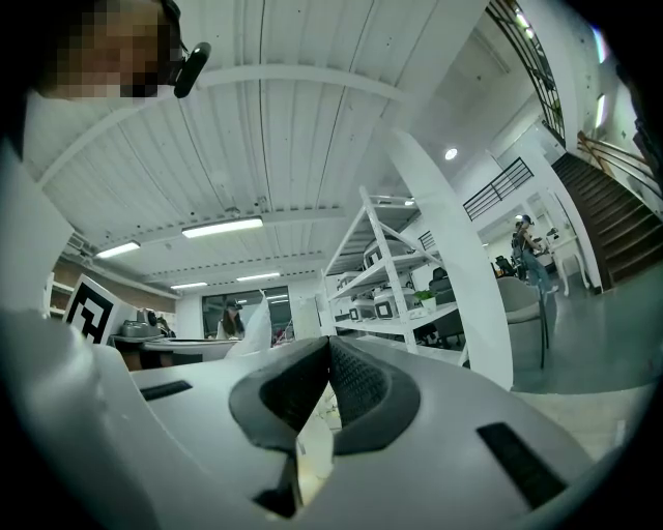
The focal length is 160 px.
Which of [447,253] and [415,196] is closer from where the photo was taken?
[447,253]

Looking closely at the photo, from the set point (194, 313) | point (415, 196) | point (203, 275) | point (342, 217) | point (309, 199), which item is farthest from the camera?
point (194, 313)

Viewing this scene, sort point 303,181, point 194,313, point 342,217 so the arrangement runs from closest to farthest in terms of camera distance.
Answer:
point 303,181, point 342,217, point 194,313

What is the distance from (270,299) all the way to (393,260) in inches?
183.35

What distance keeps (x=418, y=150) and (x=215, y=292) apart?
5.946 metres

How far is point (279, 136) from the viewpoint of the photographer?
4.169 ft

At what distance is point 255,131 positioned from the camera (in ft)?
3.797

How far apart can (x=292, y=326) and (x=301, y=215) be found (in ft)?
11.986

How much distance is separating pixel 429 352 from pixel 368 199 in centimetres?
139.1

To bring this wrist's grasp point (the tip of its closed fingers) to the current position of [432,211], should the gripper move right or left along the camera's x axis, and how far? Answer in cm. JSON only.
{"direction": "right", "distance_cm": 73.0}

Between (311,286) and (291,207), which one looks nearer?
(291,207)

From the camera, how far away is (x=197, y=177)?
1360mm

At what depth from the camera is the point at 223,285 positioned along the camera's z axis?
4493 millimetres

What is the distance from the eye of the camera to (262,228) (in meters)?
2.678

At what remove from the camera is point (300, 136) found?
1.335m

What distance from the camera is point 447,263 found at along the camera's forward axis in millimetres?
929

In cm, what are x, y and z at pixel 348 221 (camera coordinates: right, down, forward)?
(27.0, -69.6, 266.8)

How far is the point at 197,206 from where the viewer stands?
1.735 metres

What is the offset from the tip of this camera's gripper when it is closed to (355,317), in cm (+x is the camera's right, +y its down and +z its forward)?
(27.2, 60.6, 164.7)

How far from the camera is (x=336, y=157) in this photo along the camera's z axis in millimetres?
1683

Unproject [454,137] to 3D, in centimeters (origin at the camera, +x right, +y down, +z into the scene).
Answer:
(350.1, -358.3, 311.4)

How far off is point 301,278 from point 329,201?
3.385 m

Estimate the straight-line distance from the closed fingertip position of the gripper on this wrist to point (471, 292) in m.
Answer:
1.113

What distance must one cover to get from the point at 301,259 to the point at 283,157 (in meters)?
2.854

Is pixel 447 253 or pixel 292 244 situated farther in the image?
pixel 292 244

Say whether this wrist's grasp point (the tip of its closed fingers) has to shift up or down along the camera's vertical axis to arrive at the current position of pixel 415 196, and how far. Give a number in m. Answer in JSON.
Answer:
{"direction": "up", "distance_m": 0.569}

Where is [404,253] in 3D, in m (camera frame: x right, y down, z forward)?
(0.578, -0.063, 1.201)
